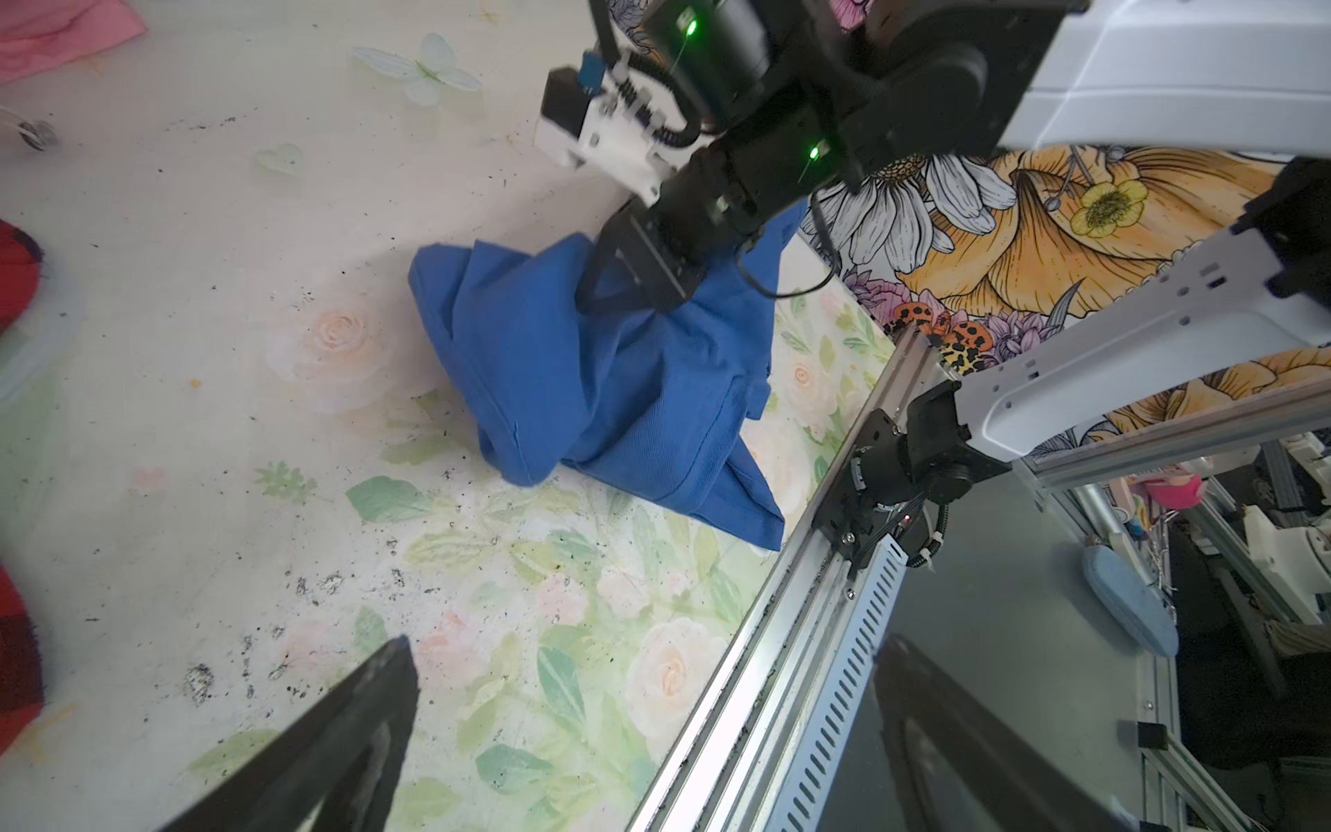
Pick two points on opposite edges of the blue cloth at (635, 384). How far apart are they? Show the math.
Physical span ≈ 26.7 cm
Edges: (437, 354), (764, 405)
Apparent span = √((764 − 437)² + (405 − 354)²) = 331 px
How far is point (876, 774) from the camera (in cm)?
40.6
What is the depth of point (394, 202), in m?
0.420
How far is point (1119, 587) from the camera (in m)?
0.648
